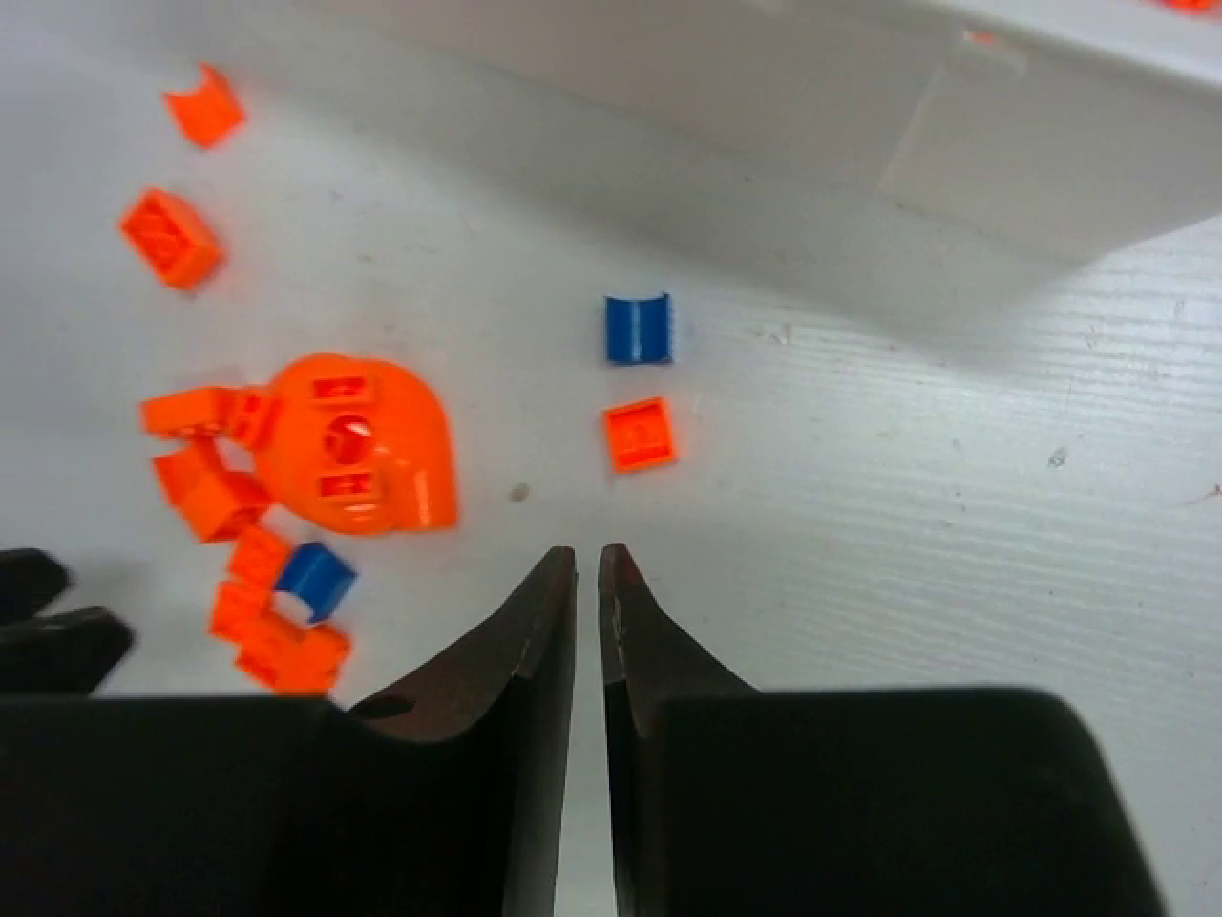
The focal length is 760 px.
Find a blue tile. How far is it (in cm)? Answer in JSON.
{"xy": [640, 325], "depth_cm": 18.6}
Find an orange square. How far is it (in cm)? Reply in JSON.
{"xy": [640, 432], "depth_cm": 18.8}
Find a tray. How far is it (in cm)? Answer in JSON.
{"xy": [1070, 172], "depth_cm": 12.1}
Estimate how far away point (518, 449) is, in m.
0.199
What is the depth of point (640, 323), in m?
0.186
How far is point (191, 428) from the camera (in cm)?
20.6
